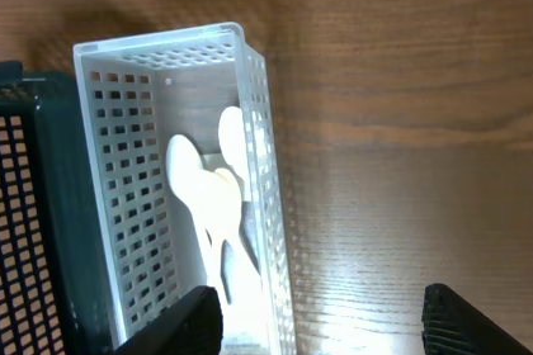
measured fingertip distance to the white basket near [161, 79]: 32.2 centimeters
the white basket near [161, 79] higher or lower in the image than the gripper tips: higher
